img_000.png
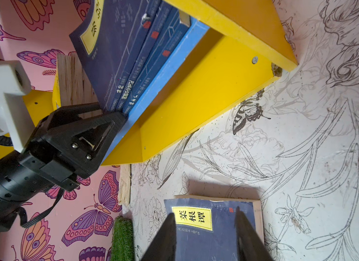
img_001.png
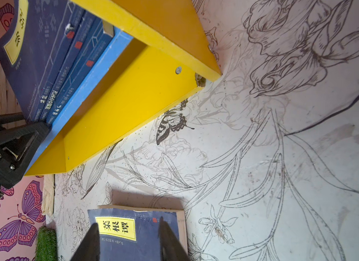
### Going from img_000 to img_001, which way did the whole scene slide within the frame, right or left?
Left.

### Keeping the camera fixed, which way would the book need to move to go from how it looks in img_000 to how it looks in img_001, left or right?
Left.

